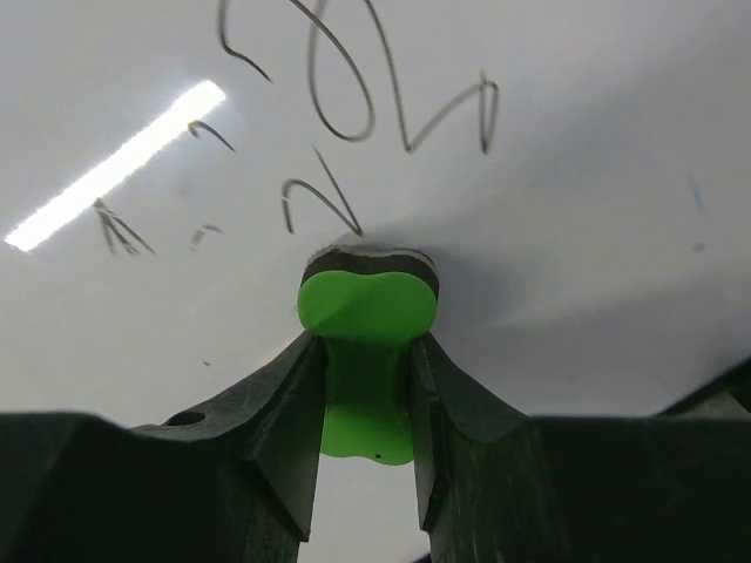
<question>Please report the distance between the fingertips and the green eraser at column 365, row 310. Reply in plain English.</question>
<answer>Around 3.2 centimetres, I'd say.</answer>
